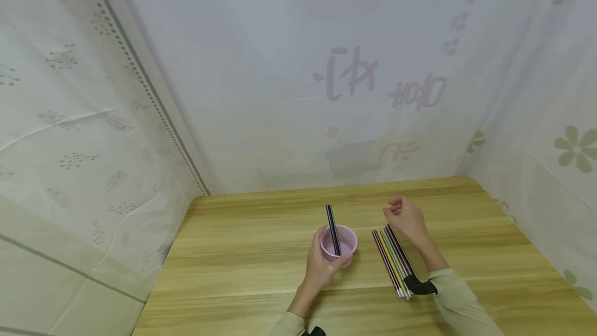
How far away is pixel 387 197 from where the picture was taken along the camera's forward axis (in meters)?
0.709

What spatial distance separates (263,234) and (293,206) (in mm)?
133

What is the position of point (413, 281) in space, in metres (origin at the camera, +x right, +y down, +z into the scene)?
(0.222, 0.256, 0.441)

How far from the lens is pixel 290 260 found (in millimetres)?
596

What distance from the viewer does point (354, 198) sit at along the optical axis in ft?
2.332

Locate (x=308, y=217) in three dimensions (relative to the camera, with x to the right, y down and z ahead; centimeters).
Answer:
(1.4, 17.3, 68.6)

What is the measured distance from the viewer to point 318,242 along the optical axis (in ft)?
1.717

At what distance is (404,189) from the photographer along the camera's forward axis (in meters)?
0.737

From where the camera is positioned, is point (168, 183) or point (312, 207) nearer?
point (168, 183)

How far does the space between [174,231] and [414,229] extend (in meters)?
0.662

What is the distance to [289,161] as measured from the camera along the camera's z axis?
0.650 meters

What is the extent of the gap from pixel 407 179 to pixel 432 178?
88mm

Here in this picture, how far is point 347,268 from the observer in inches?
22.52

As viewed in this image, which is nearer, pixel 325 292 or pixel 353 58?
pixel 353 58

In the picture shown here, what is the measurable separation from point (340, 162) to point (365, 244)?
271 mm

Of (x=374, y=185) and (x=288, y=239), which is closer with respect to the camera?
(x=288, y=239)

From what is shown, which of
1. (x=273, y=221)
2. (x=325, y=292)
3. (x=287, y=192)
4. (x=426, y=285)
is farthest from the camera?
(x=287, y=192)

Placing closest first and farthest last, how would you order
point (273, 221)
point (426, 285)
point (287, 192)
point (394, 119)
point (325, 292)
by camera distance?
1. point (426, 285)
2. point (325, 292)
3. point (394, 119)
4. point (273, 221)
5. point (287, 192)

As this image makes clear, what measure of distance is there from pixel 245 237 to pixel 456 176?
0.753 meters

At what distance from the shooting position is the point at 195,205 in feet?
2.463

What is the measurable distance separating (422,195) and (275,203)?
486mm

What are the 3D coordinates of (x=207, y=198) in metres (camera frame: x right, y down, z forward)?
(-0.345, 0.122, 0.769)

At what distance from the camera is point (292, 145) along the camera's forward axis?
1.985 ft
